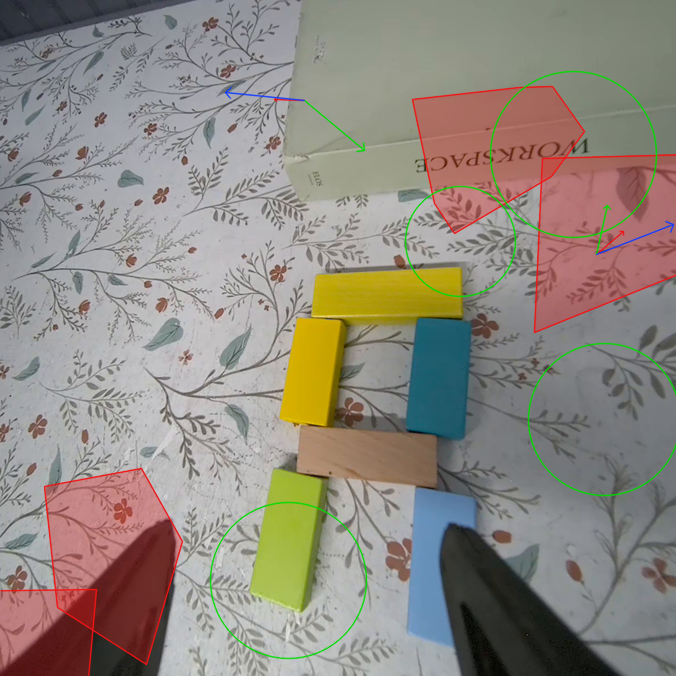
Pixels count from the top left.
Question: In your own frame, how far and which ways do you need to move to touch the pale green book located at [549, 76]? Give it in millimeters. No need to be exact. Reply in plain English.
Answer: 133 millimeters to the right, 113 millimeters up and 191 millimeters forward in the gripper frame.

